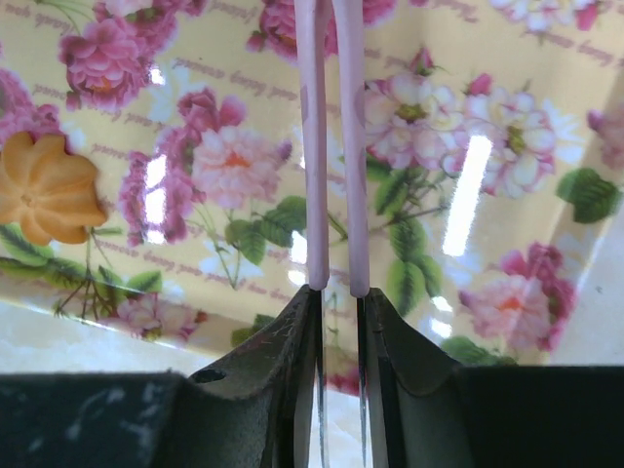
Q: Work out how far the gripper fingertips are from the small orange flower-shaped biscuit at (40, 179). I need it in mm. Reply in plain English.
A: I'd put it at 114 mm.
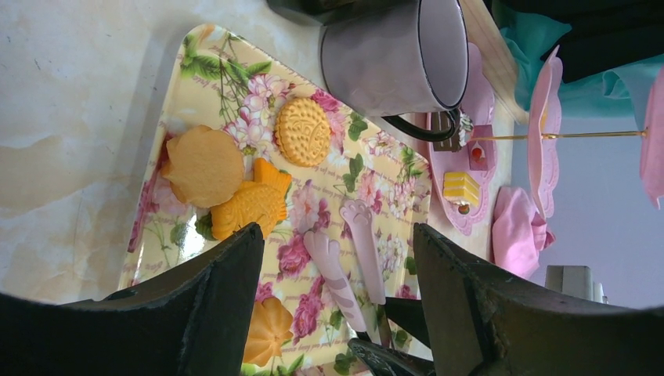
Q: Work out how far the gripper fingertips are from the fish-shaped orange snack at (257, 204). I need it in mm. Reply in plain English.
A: I'd put it at 67 mm.
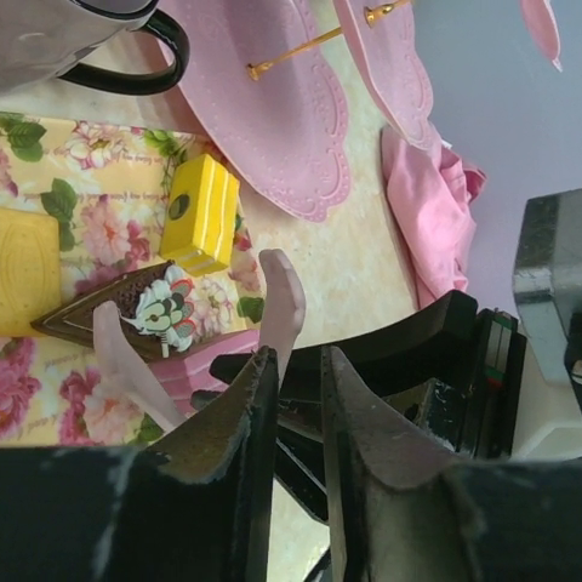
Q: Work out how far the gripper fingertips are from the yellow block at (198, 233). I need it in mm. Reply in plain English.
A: I'd put it at 163 mm.
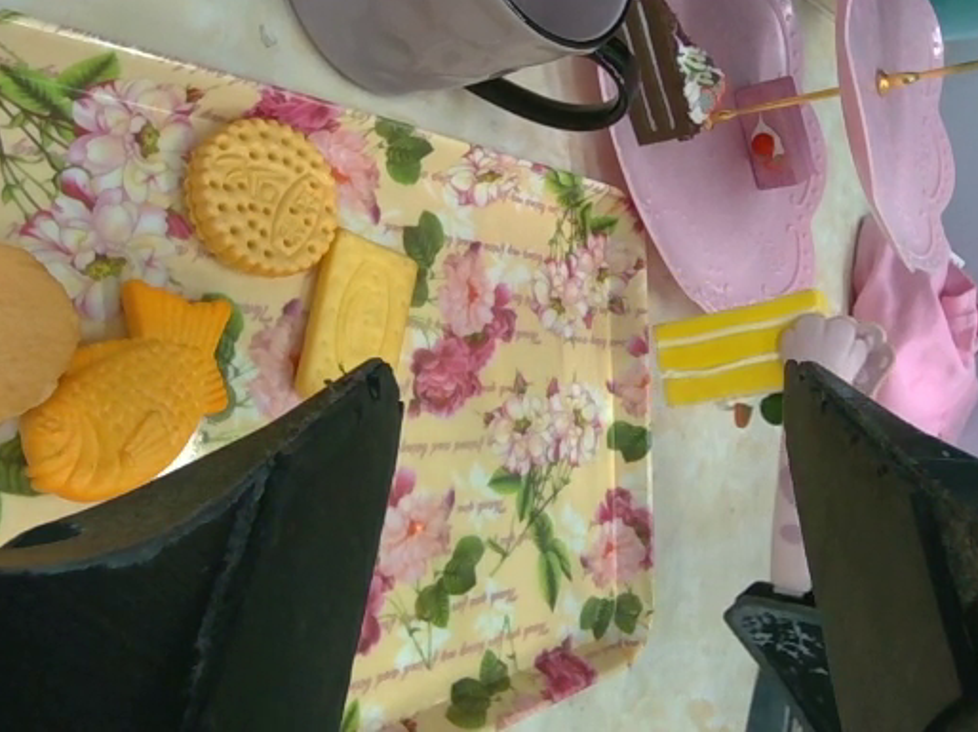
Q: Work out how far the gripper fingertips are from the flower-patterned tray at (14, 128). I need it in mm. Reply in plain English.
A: I'd put it at 165 mm.
